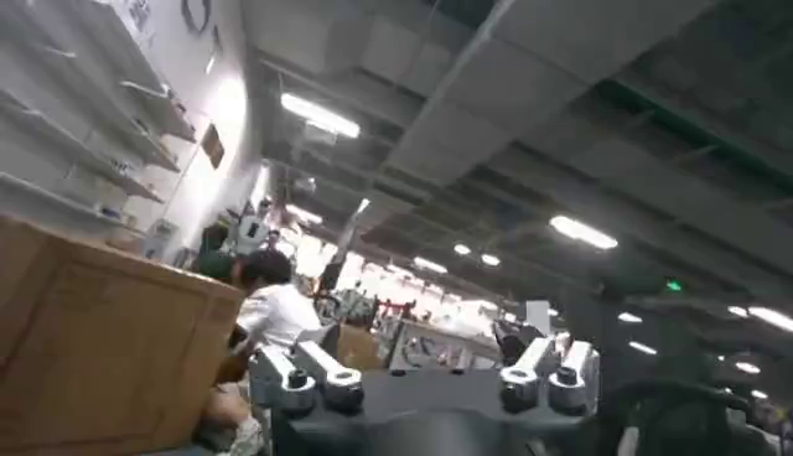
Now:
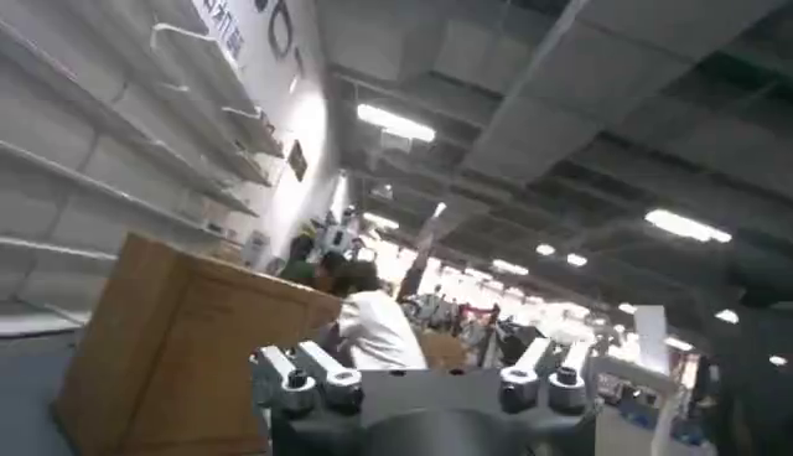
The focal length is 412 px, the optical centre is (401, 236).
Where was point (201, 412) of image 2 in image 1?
[71, 410]
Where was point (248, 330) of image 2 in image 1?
[133, 321]
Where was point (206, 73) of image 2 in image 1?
[102, 41]
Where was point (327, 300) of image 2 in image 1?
[228, 291]
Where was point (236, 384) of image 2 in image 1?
[116, 379]
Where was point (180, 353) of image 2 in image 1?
[46, 346]
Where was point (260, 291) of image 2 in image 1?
[150, 280]
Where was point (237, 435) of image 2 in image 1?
[115, 434]
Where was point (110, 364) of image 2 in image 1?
out of view
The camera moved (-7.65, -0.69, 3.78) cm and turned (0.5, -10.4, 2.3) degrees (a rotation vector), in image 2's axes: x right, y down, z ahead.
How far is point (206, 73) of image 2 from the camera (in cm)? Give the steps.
Match in image 1: (102, 41)
Lens distortion: small
Without the rotation = (102, 41) rotated by (-0.5, 10.4, -2.3) degrees = (198, 75)
Shift in x = 198 - 206 = -8 px, too small to triangulate
Estimated depth ≈ 274.3 cm
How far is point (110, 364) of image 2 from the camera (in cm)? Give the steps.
Match in image 1: out of view, so can't triangulate
Estimated depth ≈ 120.6 cm
